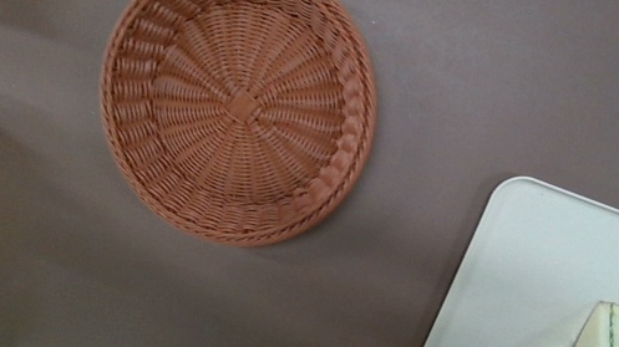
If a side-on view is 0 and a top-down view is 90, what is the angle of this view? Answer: 77 degrees
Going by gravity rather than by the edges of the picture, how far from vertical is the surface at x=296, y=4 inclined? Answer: 27 degrees
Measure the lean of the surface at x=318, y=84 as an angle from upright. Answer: 84 degrees
